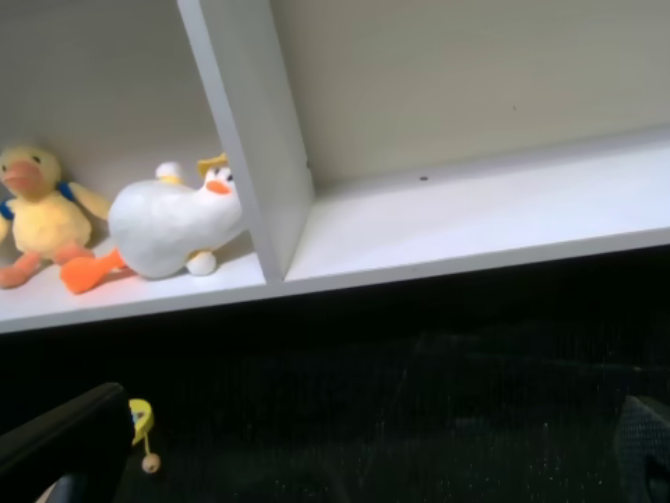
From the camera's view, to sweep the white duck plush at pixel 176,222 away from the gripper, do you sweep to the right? No
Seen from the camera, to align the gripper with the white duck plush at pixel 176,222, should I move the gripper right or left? Left
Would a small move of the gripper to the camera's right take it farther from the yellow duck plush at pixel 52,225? Yes
